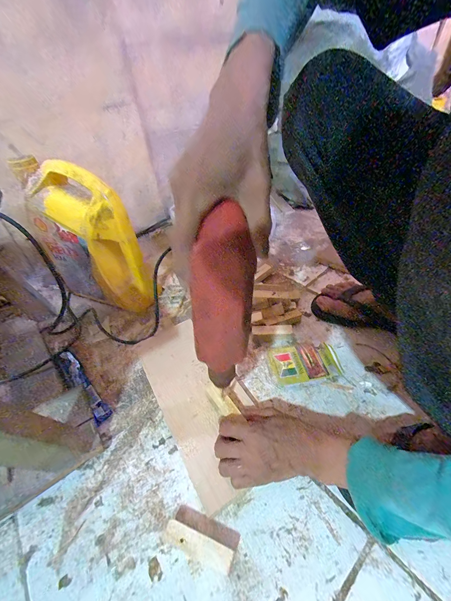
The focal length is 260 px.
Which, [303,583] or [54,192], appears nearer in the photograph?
[303,583]

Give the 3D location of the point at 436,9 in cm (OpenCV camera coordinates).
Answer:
(20.2, -27.9, 24.8)

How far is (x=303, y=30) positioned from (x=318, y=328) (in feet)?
1.378

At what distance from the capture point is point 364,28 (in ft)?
0.856

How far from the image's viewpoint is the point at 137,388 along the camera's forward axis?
0.439 m

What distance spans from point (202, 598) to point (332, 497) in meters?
0.169

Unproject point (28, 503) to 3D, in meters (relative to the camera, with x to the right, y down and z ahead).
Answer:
(-0.249, 0.257, 0.327)

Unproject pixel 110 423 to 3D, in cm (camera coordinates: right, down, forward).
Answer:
(-17.6, 18.8, 39.6)

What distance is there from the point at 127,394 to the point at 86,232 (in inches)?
11.13

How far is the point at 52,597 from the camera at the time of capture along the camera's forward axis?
0.265 m

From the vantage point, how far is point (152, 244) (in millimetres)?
856

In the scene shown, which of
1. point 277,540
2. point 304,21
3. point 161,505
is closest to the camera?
point 304,21

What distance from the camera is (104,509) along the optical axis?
31.6cm

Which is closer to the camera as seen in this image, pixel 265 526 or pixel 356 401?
pixel 265 526

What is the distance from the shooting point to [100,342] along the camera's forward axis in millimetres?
516

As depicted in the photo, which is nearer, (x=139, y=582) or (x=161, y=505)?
(x=139, y=582)

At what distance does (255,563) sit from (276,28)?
53.1 cm

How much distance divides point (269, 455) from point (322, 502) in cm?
9.0

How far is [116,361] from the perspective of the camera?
479 millimetres

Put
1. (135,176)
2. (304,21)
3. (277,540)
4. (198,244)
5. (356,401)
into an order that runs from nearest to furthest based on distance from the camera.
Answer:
(198,244)
(304,21)
(277,540)
(356,401)
(135,176)

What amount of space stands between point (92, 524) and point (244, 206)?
0.394 metres

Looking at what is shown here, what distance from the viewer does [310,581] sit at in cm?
25.6

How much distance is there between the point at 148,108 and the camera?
0.697 metres
